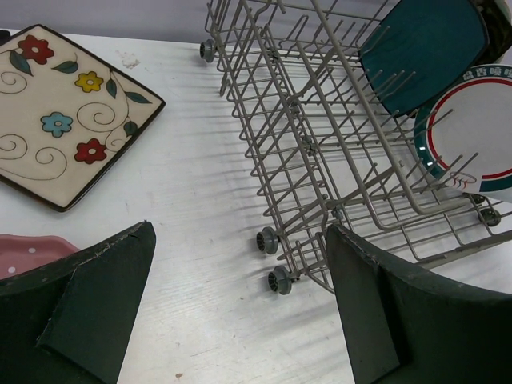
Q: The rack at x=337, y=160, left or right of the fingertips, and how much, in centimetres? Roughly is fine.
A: Around 15 cm to the right.
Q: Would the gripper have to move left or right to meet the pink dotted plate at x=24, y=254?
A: Pretty sure it's left.
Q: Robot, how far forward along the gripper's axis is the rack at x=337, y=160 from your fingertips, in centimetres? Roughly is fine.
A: About 30 cm.
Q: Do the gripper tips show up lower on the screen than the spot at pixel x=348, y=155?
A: Yes.
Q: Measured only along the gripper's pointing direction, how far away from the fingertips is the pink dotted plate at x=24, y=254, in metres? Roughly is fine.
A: Close to 0.07 m.
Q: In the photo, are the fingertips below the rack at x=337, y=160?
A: Yes.
